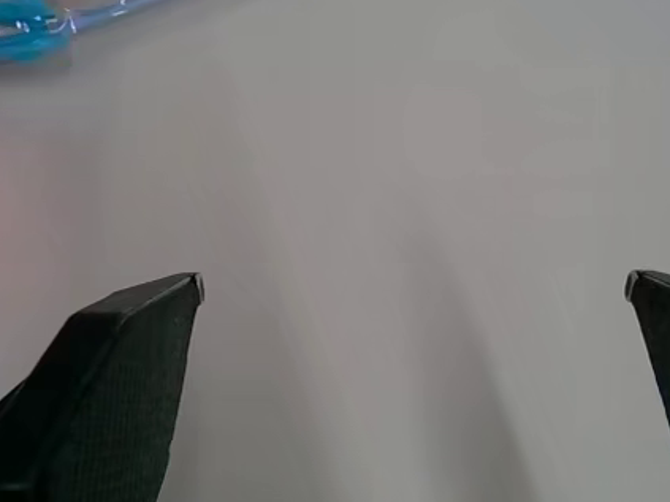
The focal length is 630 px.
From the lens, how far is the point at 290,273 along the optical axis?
173 mm

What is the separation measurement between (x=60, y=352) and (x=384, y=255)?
0.116m

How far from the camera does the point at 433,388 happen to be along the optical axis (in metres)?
0.156

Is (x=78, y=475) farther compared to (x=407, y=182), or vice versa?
(x=407, y=182)

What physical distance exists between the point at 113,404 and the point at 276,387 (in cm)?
8.8

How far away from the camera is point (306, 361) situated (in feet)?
0.525

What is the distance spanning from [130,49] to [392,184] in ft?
0.336

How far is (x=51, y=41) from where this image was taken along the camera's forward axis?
18.7 cm

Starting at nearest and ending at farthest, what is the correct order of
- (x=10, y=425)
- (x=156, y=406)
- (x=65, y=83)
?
(x=10, y=425), (x=156, y=406), (x=65, y=83)

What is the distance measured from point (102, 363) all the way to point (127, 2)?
0.186 metres

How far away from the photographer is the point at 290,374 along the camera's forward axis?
6.22 inches

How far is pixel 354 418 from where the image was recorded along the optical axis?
0.502ft

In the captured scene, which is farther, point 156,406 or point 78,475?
point 156,406

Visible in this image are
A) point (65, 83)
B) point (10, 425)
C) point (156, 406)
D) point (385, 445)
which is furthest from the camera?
point (65, 83)

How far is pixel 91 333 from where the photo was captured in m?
0.072

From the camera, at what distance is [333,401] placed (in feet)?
0.509

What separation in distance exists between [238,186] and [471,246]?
0.232ft

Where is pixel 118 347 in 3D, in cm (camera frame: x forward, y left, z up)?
(7.2, 2.4, -1.1)

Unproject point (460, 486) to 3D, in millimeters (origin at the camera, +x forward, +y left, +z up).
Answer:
(145, -29, -55)

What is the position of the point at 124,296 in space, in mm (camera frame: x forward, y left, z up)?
(89, 29, -6)

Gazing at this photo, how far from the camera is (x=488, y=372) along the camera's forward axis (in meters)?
0.157

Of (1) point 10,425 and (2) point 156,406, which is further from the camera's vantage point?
(2) point 156,406

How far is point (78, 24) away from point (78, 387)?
7.17 inches
